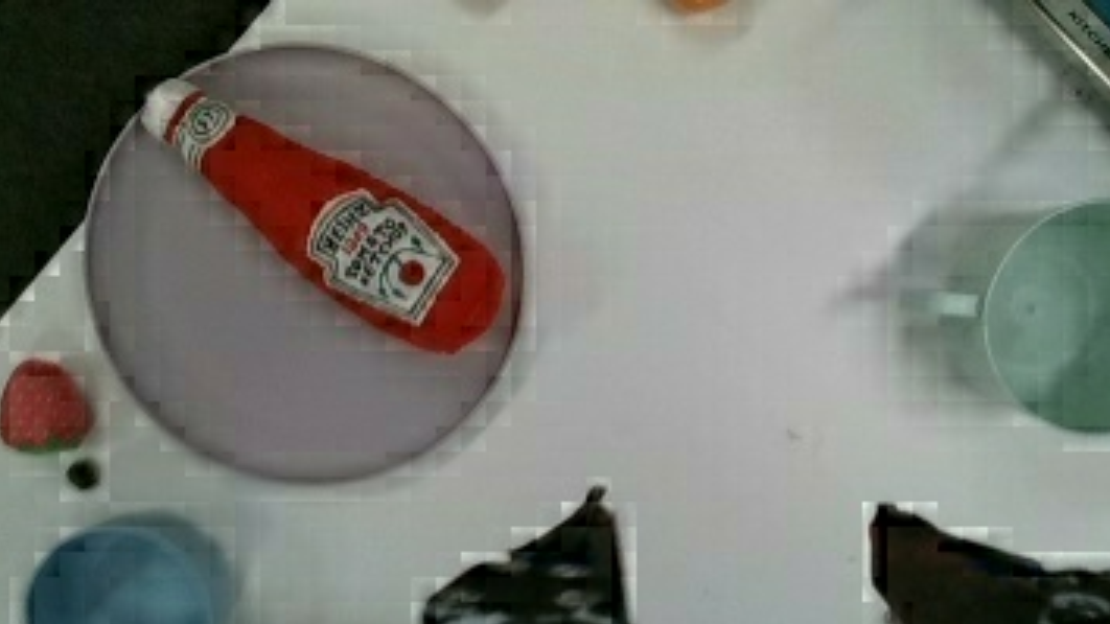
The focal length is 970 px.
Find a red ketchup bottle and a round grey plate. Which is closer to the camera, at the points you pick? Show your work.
Red ketchup bottle: at (402, 268), depth ≈ 50.8 cm
Round grey plate: at (371, 406), depth ≈ 56.8 cm
Compare the depths: 50.8 < 56.8
Answer: red ketchup bottle
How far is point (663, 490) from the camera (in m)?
0.579
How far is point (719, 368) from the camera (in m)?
0.581
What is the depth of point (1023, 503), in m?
0.585
